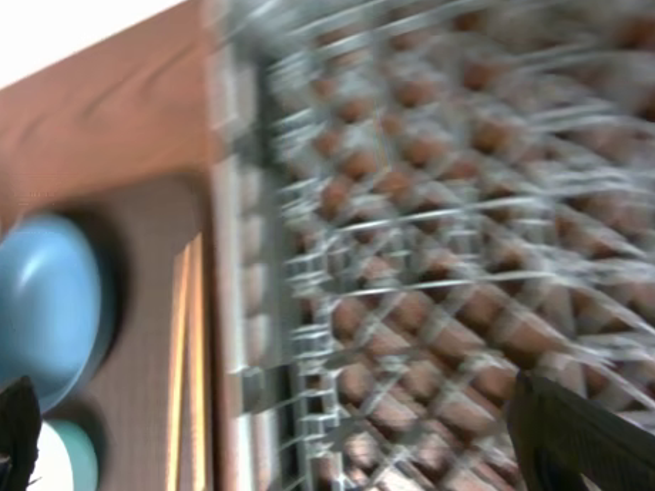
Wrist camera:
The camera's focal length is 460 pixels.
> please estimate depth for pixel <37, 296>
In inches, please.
That's 20.6 in.
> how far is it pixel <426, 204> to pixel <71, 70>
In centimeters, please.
It's about 48.5 cm.
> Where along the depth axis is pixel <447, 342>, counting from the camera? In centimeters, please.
I'd say 36.9 cm.
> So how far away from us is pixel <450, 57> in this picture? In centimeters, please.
It's about 39.2 cm away.
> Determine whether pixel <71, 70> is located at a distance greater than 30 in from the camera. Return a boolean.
false
